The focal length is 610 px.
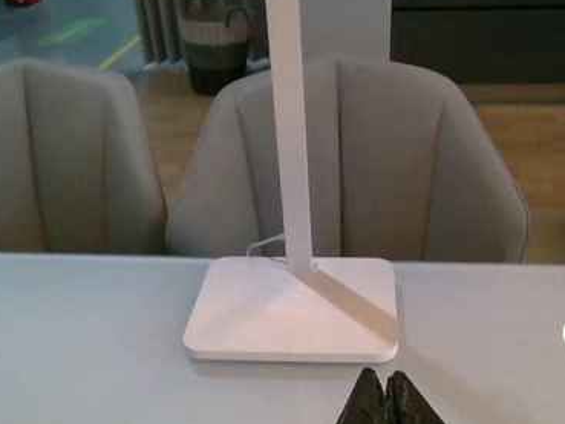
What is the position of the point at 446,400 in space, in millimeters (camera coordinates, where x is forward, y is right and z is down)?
(563, 157, 180)

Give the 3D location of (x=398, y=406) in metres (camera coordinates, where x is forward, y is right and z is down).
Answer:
(0.085, 0.017, 0.028)

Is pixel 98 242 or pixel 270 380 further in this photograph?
pixel 98 242

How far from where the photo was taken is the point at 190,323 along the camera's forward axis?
2.188ft

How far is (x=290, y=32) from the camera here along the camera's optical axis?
23.70 inches

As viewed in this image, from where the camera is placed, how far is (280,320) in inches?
26.07

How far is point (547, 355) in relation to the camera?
60.5cm

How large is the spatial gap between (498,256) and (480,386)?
11.89 inches

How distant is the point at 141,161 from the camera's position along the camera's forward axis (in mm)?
920

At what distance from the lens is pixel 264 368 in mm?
622

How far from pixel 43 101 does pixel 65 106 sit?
3.6 cm

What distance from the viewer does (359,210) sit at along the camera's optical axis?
37.08 inches

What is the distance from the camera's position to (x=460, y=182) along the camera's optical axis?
859 mm

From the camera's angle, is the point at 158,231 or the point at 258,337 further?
the point at 158,231

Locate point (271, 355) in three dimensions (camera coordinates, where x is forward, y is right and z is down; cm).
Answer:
(62.2, -1.1, 14.8)

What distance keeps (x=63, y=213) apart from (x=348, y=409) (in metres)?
0.950

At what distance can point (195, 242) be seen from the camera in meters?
0.881

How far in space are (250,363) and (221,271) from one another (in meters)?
0.153

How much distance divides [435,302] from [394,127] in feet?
0.976

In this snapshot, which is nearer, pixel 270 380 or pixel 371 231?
pixel 270 380

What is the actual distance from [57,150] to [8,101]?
102 mm
